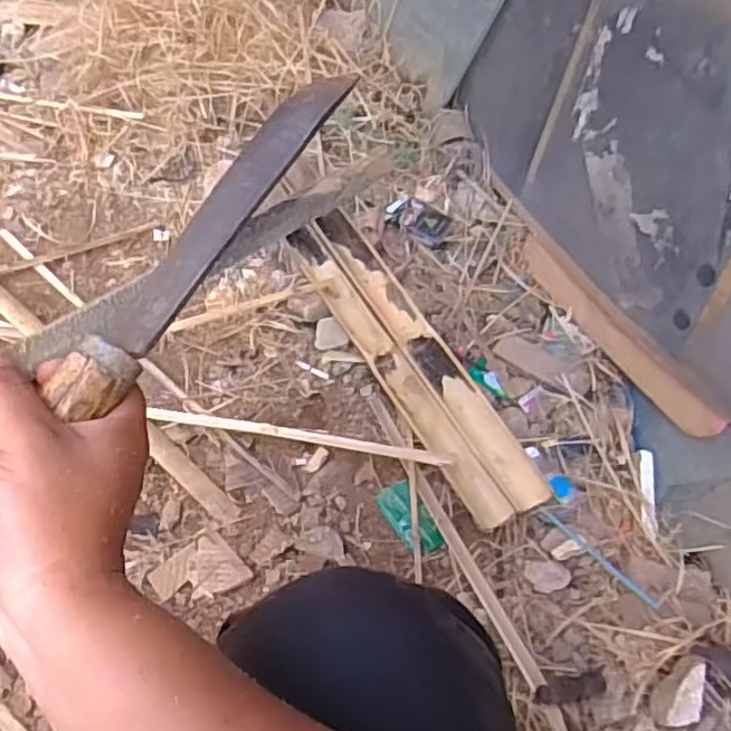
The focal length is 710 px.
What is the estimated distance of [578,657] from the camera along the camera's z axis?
835 millimetres

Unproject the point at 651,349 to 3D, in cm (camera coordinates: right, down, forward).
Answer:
(36.7, -2.0, 94.1)

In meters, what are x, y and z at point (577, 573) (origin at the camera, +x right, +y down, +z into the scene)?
(0.262, 0.260, 0.895)

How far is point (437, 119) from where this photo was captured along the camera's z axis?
1.376 m

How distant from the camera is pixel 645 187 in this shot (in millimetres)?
917

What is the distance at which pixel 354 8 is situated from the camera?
1.592m

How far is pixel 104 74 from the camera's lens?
138.0cm

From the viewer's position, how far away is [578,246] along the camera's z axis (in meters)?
1.058

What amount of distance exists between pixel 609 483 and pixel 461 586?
0.796 feet

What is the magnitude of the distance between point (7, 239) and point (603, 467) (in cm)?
102.3

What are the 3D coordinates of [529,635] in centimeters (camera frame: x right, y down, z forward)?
(19.4, 32.1, 85.0)

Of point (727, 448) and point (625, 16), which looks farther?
point (625, 16)

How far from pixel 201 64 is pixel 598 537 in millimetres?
1115

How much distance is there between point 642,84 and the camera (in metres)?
0.926

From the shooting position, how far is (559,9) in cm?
113.9

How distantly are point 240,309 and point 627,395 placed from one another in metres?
0.582

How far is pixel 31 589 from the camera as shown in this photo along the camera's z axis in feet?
0.879

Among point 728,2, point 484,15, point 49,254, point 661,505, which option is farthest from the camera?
point 484,15

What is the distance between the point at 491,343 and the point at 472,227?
249mm

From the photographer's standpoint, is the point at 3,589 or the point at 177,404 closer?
the point at 3,589

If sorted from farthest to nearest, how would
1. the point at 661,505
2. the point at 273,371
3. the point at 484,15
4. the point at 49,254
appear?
the point at 484,15
the point at 49,254
the point at 273,371
the point at 661,505

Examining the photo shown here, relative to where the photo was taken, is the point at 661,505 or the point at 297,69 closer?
the point at 661,505

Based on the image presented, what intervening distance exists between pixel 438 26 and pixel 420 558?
105.3 centimetres
